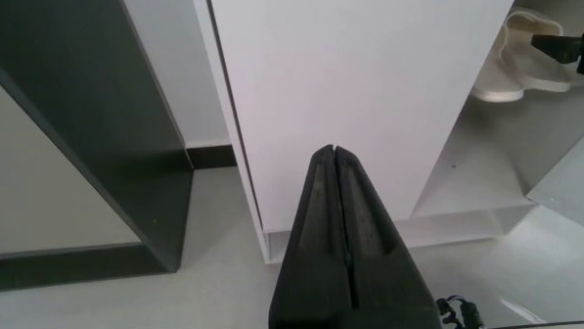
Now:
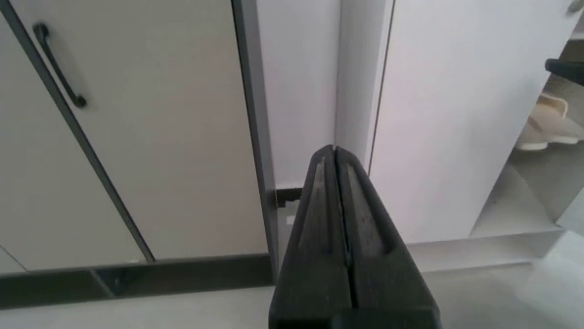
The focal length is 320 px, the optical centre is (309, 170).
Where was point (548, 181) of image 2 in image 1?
[524, 141]
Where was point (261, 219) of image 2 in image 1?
[108, 204]
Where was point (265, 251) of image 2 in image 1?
[137, 239]
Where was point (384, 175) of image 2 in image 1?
[268, 144]
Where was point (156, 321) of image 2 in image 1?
[14, 322]
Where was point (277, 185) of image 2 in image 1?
[187, 143]
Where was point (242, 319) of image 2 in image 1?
[125, 316]
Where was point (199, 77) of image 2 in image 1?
out of view
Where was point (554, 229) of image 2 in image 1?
[523, 203]
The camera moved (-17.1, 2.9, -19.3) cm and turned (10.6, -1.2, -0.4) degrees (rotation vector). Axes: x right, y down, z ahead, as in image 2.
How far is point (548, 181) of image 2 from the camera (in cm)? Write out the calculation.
Match in image 1: (524, 141)
Lens distortion: small
Without the rotation = (524, 141) rotated by (-10.6, 1.2, 0.4) degrees = (534, 202)
Disparity in y = 202 - 181 = 21 px
Pixels from centre = 202 - 170 = 32 px
Depth = (focal length * move down - pixels from centre * move ahead) / disparity = (320 * 2.9 - 32 * (-19.3)) / 21 = (928 - (-617.6)) / 21 = 1545.6 / 21 = 73.6 cm
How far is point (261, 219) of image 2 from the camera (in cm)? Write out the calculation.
Match in image 1: (108, 204)
Lens distortion: small
Without the rotation = (108, 204) rotated by (-10.6, 1.2, 0.4) degrees = (110, 263)
Disparity in x = 110 - 261 = -151 px
Pixels from centre = 110 - 309 = -199 px
Depth = (focal length * move right - pixels from centre * move ahead) / disparity = (320 * (-17.1) - (-199) * (-19.3)) / (-151) = (-5472 - 3840.7) / (-151) = -9312.7 / (-151) = 61.7 cm
